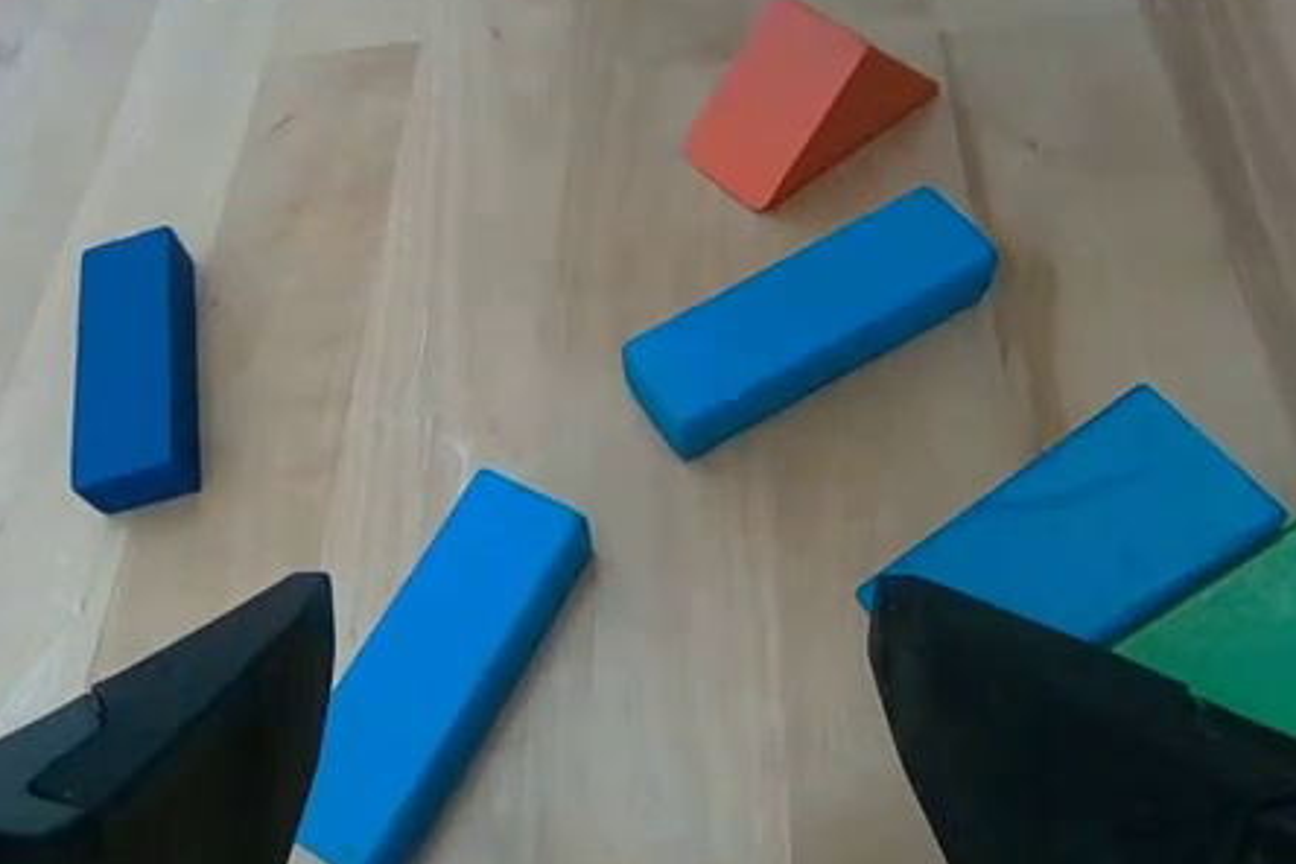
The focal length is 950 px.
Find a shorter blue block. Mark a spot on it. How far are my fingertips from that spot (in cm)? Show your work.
Where the fingertips would meet: pixel (599, 632), depth ≈ 11.0 cm
Shorter blue block: pixel (1131, 515), depth ≈ 15.6 cm
Ahead = object depth - fingertip depth = 15.6 - 11.0 = 4.6 cm
Right of the fingertips ≈ 9.3 cm
Down from the fingertips ≈ -1.1 cm
Distance = √(ahead² + right² + down²) = √(4.6² + 9.3² + (-1.1)²) = 10.4 cm
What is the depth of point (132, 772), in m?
0.064
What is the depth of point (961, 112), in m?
0.227
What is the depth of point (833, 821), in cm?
15.8
